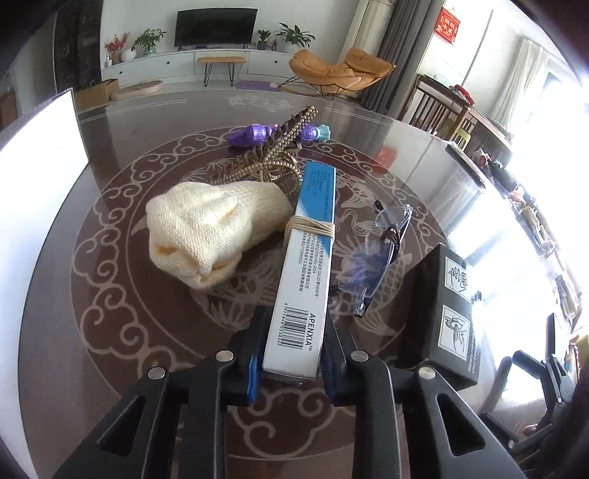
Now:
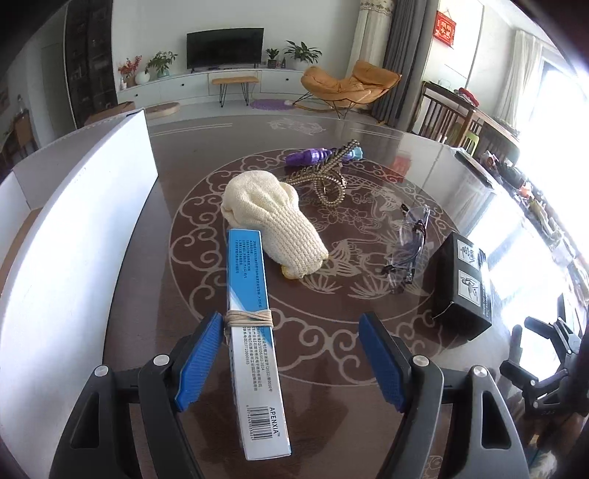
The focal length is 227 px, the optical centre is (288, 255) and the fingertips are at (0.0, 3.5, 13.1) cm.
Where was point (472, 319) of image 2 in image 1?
[455, 380]
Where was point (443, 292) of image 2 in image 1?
[417, 330]
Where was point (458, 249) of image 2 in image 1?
[445, 272]
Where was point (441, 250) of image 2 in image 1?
[422, 266]
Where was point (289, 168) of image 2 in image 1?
[234, 149]
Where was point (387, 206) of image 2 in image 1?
[353, 202]
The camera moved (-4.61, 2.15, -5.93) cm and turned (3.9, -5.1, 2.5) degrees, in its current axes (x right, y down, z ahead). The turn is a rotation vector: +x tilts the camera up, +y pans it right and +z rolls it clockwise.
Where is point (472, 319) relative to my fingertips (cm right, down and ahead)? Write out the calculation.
In image 1: (455, 380)
Lens distortion: too large to triangulate
Depth by eye ≈ 14.4 cm
Right of the camera ≈ 16.1 cm
Down from the camera ≈ 5.6 cm
From the fingertips = (right, down, depth) − fingertips = (16.1, 5.6, 14.4) − (0.0, 3.5, 13.1) = (16.1, 2.1, 1.3) cm
If I closed now, would that point be between the fingertips? no
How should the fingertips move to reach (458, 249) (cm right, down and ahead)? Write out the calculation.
In image 1: (445, 272)
Lens distortion: too large to triangulate
Depth by eye ≈ 18.3 cm
Right of the camera ≈ 17.2 cm
Down from the camera ≈ -0.6 cm
From the fingertips = (right, down, depth) − fingertips = (17.2, -0.6, 18.3) − (0.0, 3.5, 13.1) = (17.2, -4.1, 5.2) cm
If I closed now, would that point be between the fingertips? no
